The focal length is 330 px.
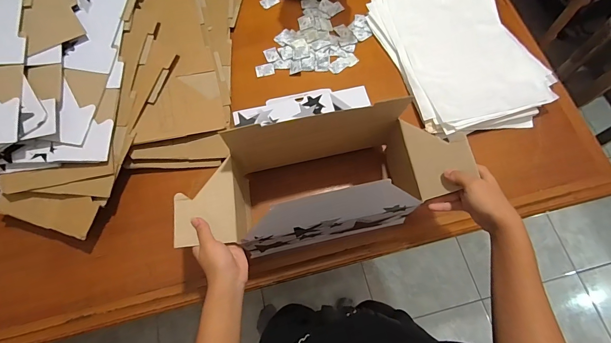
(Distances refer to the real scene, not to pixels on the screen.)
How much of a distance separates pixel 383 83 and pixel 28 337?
79.9 cm

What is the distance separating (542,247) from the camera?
1.311 metres

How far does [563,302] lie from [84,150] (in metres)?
1.635

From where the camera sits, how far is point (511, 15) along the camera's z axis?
0.760 m

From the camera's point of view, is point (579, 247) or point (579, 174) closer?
point (579, 174)

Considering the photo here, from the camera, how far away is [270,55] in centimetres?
73.4

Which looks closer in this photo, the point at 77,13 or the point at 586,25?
the point at 77,13

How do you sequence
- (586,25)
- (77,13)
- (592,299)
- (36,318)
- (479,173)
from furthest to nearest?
(586,25) > (592,299) > (77,13) > (36,318) > (479,173)

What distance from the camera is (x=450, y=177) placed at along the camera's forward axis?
0.453 m

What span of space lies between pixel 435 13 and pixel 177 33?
56.7 cm

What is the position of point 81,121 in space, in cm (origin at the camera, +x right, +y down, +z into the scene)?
(-39.0, -8.8, 57.4)

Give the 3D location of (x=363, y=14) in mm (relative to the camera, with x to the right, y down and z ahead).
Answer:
(134, -365, 765)

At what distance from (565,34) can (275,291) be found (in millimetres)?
1837

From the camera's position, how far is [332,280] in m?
1.300

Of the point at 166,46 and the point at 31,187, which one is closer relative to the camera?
the point at 31,187

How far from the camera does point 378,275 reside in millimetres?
1308

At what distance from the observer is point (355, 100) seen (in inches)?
26.88

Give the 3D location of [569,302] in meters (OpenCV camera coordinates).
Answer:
(1.022, 0.507, 1.274)

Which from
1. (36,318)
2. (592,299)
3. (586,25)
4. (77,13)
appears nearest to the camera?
(36,318)

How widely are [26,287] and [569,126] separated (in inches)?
41.80

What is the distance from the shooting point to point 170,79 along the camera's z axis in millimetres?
659

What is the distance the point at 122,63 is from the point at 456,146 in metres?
0.614

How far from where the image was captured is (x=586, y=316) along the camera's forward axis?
1.254 m
